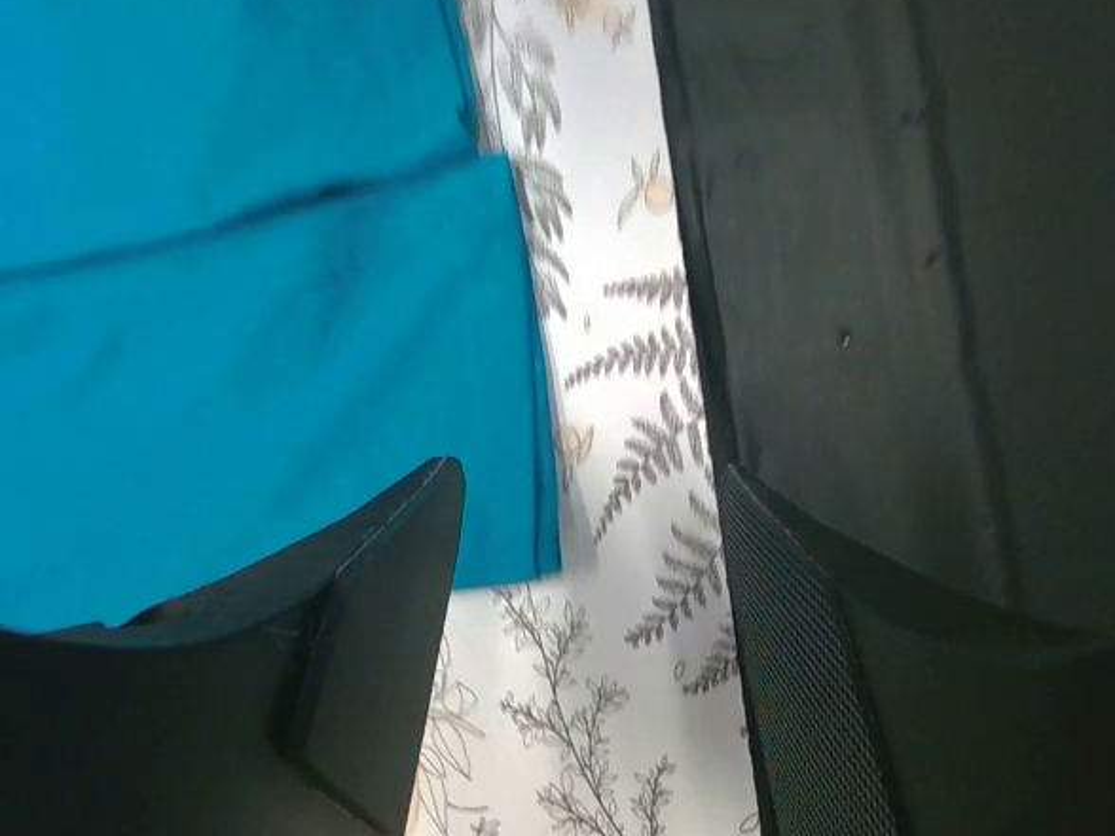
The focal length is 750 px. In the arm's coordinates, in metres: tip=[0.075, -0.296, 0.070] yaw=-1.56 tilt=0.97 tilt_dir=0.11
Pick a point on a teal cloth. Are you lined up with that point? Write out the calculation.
Teal cloth: at (268, 296)
Going straight down, the gripper lands at: (617, 471)
Error right in the picture: about -0.103 m
Error up in the picture: about 0.050 m
Picture right, in the arm's axes = (cos(yaw), sin(yaw)) = (cos(-1.56), sin(-1.56)) = (0.011, -1.000)
Picture up, in the arm's axes = (-sin(yaw), cos(yaw)) = (1.000, 0.011)
Move = error right * picture right + error up * picture up = -0.103 * (0.011, -1.000) + 0.050 * (1.000, 0.011) = (0.049, 0.104) m
New position = tip + move = (0.075, -0.296) + (0.049, 0.104) = (0.124, -0.192) m
Length of the move = sqrt(0.049^2 + 0.104^2) = 0.115 m
Lined up (within 0.02 m)? 0.115 >= 0.02, so no
